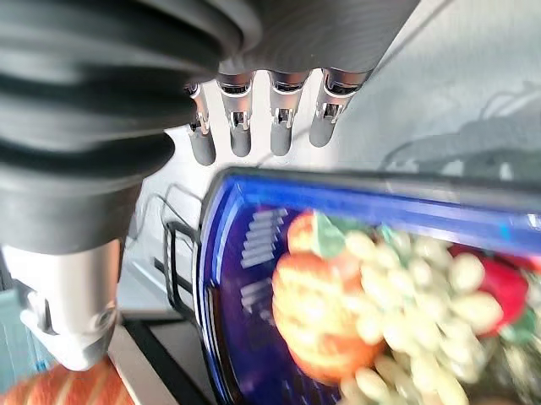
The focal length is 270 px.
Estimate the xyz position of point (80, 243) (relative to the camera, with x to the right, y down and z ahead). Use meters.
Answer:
(-0.035, 0.006, 0.053)

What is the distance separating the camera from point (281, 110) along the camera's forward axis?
6.36 inches

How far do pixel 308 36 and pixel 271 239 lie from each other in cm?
32.4

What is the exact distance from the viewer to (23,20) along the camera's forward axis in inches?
1.48

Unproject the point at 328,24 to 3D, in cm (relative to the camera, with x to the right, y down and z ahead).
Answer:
(1.7, -4.6, 6.5)

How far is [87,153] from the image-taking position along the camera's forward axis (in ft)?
0.157

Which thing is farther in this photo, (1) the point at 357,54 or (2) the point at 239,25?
(1) the point at 357,54

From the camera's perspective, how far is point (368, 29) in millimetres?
71

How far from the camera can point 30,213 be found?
47 mm

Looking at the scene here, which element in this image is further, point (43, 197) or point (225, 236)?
point (225, 236)

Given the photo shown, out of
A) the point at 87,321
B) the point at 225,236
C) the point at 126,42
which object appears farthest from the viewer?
the point at 225,236

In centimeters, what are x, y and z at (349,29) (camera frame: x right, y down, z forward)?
(2.4, -4.7, 6.9)

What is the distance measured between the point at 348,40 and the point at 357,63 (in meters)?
0.019

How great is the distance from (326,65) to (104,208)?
0.261 ft

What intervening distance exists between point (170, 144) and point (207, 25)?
0.028m

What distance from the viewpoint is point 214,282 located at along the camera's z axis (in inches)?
13.49

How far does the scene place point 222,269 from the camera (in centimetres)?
34.7

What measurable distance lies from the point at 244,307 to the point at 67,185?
37.6cm

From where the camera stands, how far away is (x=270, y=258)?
40.0 cm

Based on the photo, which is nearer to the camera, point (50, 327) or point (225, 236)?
point (50, 327)

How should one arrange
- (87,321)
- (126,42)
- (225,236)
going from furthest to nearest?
(225,236) → (87,321) → (126,42)

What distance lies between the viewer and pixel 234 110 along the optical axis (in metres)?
0.152
